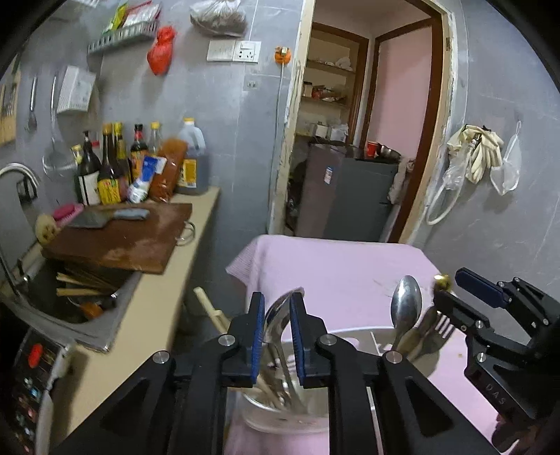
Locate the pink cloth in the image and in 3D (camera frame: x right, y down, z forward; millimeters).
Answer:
(333, 266), at (119, 47, 443)

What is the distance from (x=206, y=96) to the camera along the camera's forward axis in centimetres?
56.1

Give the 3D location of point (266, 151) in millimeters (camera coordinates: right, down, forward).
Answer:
(-34, -324, 704)

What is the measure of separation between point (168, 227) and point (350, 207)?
1.095 meters

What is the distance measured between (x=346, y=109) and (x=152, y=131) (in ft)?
6.056

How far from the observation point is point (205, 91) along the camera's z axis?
55.0 centimetres

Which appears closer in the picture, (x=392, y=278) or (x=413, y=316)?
(x=413, y=316)

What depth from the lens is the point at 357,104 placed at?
5.264ft

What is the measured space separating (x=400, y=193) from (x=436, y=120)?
550 mm

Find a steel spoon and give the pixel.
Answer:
[278,312]

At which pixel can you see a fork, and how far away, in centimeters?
(442, 324), 14.2 centimeters

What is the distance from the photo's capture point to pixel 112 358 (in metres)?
0.195

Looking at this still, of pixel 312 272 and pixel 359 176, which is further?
pixel 359 176

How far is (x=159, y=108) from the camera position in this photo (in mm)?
552

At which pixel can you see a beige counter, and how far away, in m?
[147,315], 0.270 m

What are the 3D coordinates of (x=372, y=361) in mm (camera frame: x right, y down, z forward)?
(34, 41, 63)

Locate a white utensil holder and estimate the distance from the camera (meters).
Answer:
(361, 333), 0.177 meters

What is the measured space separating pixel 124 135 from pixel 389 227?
1541 mm

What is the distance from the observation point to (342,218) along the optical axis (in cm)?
129.5

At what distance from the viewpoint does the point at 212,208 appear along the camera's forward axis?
609 millimetres

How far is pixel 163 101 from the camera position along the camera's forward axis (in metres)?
0.542

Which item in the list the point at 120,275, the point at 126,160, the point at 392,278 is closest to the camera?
the point at 120,275
